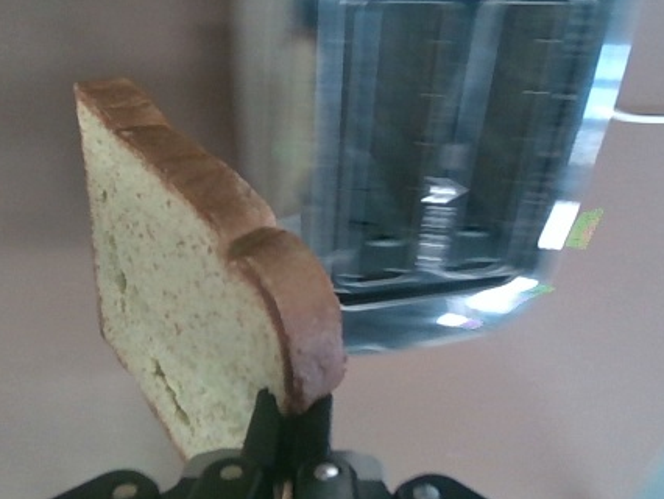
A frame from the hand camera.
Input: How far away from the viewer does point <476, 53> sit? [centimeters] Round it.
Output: about 25 cm
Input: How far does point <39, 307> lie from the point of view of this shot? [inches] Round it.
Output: about 19 in
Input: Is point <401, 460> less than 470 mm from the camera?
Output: no
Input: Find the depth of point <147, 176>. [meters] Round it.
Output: about 0.18 m
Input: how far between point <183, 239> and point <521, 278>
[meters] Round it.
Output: about 0.22 m
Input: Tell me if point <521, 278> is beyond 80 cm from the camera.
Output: no
